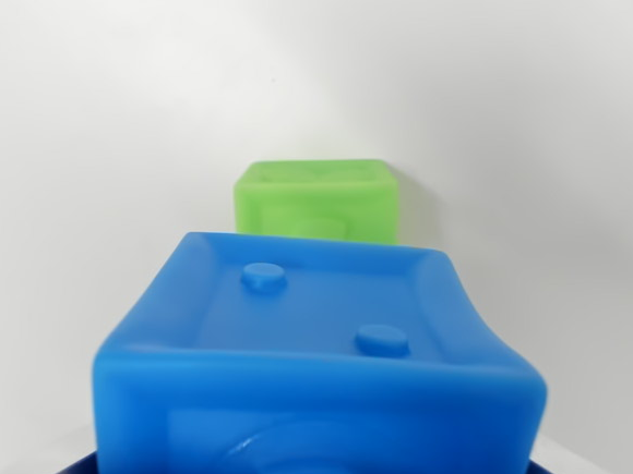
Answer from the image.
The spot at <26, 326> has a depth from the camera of 9.9 in.
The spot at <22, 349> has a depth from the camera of 10.1 in.
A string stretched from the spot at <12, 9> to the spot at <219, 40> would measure 3.1 in.
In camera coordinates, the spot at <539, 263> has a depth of 9.5 in.
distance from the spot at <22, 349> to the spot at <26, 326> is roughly 0.5 in
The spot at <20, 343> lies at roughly 10.0 in from the camera.
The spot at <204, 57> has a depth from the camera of 8.6 in.
